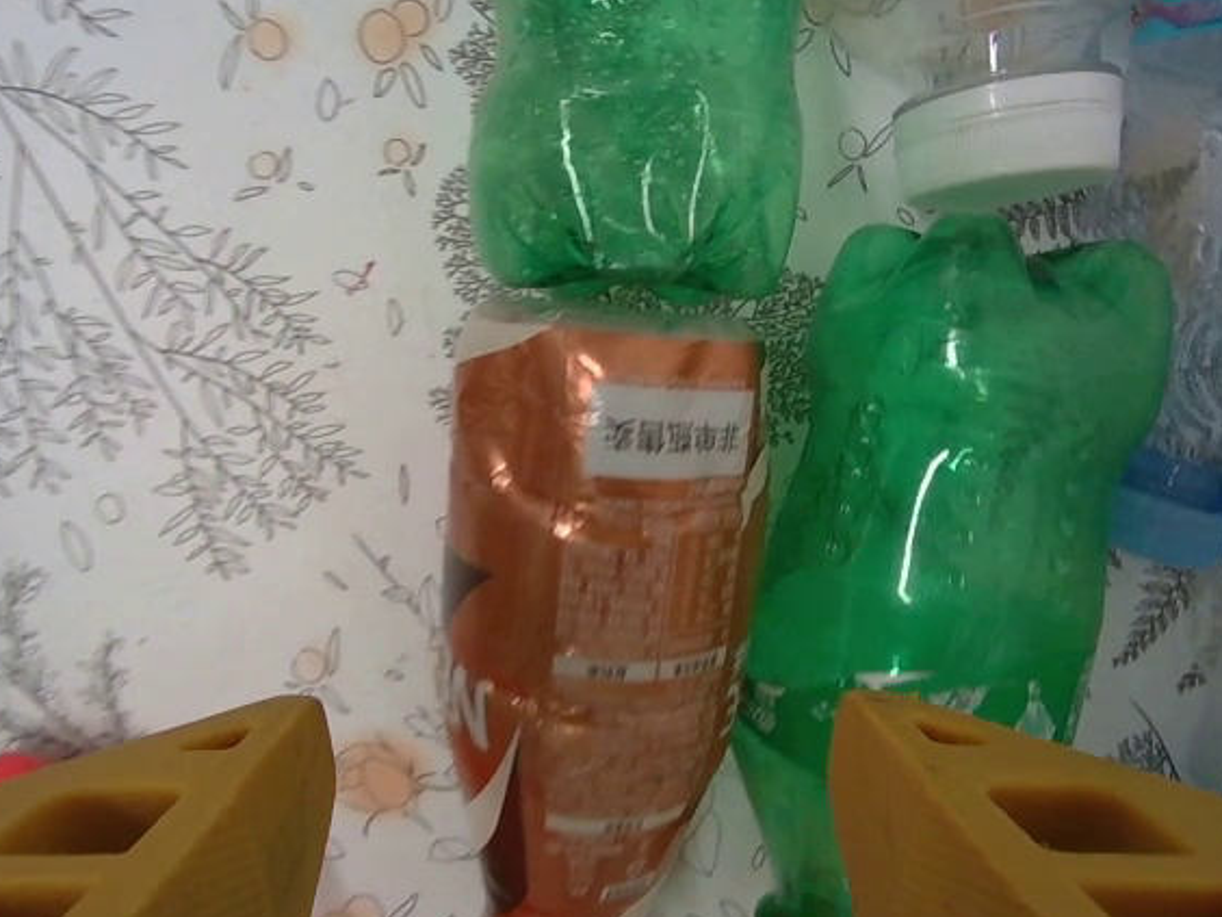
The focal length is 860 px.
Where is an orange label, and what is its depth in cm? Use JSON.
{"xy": [609, 465], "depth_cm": 12.8}
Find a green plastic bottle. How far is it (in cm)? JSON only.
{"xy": [633, 157], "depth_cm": 13.6}
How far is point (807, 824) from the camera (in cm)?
15.2
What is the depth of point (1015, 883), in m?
0.058
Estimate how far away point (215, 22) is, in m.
0.180
